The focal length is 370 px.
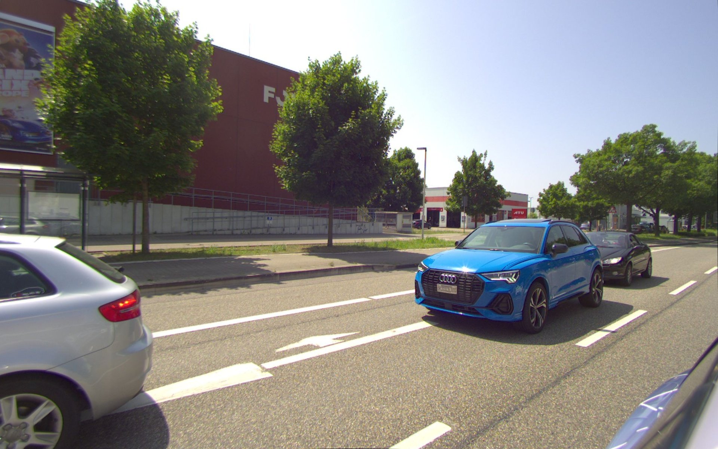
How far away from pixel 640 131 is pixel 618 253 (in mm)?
32524

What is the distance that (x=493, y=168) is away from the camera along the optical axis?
3853 cm

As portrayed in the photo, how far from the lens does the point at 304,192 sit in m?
15.7

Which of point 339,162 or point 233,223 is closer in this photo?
point 339,162

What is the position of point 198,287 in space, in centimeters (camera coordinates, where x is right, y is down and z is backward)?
(-355, 148, -845)

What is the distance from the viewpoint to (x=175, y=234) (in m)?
20.4

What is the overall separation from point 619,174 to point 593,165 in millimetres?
2204

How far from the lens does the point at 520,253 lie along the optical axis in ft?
17.9

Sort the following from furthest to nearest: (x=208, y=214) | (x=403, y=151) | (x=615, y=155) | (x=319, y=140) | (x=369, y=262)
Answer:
1. (x=403, y=151)
2. (x=615, y=155)
3. (x=208, y=214)
4. (x=319, y=140)
5. (x=369, y=262)

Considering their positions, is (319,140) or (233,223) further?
(233,223)

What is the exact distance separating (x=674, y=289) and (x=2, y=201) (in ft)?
82.7

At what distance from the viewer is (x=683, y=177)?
113ft

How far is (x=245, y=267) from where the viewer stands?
33.8ft

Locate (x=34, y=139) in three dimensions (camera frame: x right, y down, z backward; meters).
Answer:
(-16.28, -3.95, -18.92)

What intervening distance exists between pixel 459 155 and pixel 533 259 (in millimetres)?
35512

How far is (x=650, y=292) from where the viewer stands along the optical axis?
825cm

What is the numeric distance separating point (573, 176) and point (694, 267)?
2516 cm

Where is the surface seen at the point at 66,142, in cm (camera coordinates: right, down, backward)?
(-790, -206, -1020)

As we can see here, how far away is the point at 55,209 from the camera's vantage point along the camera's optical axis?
35.5ft

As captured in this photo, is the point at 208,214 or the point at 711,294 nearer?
the point at 711,294

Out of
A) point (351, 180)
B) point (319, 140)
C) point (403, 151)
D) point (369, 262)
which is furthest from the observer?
point (403, 151)

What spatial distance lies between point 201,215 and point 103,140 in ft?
42.6

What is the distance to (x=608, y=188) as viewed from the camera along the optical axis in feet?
113
